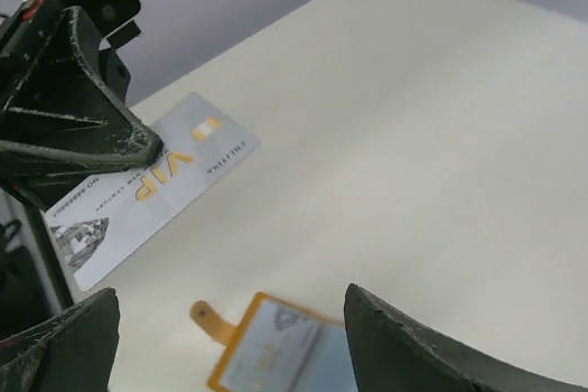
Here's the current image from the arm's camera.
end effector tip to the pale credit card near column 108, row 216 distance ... 6 cm.
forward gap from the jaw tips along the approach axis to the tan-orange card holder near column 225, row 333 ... 12 cm.
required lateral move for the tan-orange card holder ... Left.
